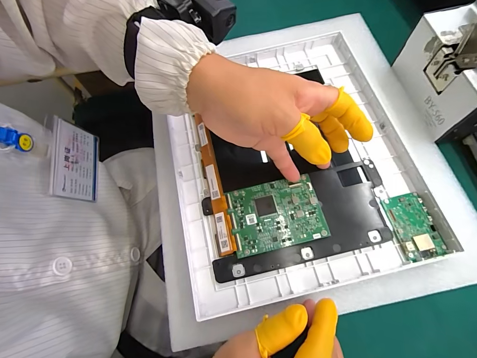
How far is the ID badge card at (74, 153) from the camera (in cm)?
32.2
